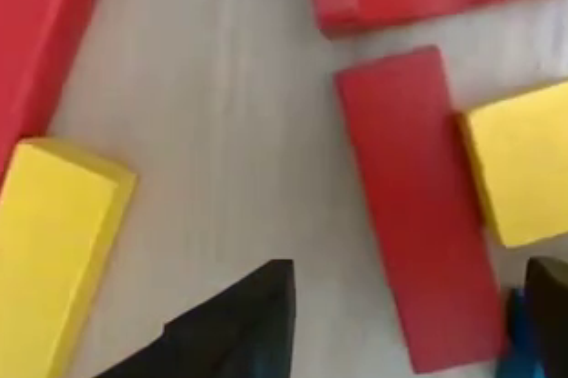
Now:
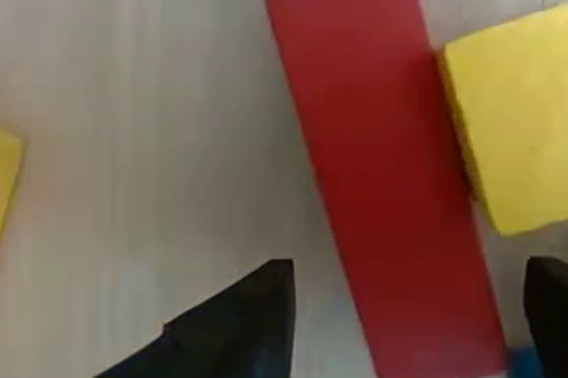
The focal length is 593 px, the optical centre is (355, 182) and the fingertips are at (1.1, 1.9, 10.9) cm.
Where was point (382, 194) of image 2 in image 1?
[415, 216]
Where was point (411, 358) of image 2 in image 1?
[436, 343]
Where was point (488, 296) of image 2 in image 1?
[495, 297]
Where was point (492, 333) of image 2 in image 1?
[498, 324]
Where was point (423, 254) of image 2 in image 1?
[446, 261]
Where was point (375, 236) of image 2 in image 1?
[410, 246]
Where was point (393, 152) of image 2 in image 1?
[423, 185]
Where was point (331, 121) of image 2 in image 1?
[380, 164]
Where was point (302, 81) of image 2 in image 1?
[360, 135]
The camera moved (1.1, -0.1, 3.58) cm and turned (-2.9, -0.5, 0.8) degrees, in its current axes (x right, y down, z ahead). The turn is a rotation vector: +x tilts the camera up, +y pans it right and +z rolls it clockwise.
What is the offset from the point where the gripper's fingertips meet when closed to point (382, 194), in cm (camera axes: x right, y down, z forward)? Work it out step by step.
In image 1: (415, 216)
Lens distortion: small
Corrected for the turn = (415, 216) rotated by (2.9, 0.5, -0.8) degrees = (420, 185)
Disparity in x = 420 - 382 = 38 px
Pixels from centre = 420 - 355 = 65 px
Depth = (focal length * move right - pixels from centre * move ahead) / disparity = (593 * 1.1 - 65 * 3.58) / 38 = (652.3 - 232.7) / 38 = 419.6 / 38 = 11.0 cm
Right of the camera = (x - centre x) * depth / focal length = (382 - 355) * 11.0 / 593 = 0.5 cm
Down from the camera = (y - centre y) * depth / focal length = (194 - 182) * 11.0 / 593 = 0.2 cm
From the fingertips = (right, down, depth) - fingertips = (0.5, 0.2, 11.0) - (1.1, 1.9, 10.9) = (-0.6, -1.7, 0.1) cm
Between the fingers? maybe
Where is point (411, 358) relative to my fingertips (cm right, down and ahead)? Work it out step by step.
In image 1: (436, 343)
Lens distortion: small
Corrected for the turn = (436, 343) rotated by (2.9, 0.5, -0.8) degrees = (442, 310)
Disparity in y = 310 - 358 = -48 px
Pixels from centre = 310 - 182 = 128 px
Depth = (focal length * move down - pixels from centre * move ahead) / disparity = (593 * (-0.1) - 128 * 3.58) / (-48) = (-59.3 - 458.24) / (-48) = -517.54 / (-48) = 10.8 cm
Right of the camera = (x - centre x) * depth / focal length = (411 - 355) * 10.8 / 593 = 1.0 cm
Down from the camera = (y - centre y) * depth / focal length = (358 - 182) * 10.8 / 593 = 3.2 cm
From the fingertips = (right, down, depth) - fingertips = (1.0, 3.2, 10.8) - (1.1, 1.9, 10.9) = (-0.1, 1.3, -0.1) cm
Between the fingers? maybe
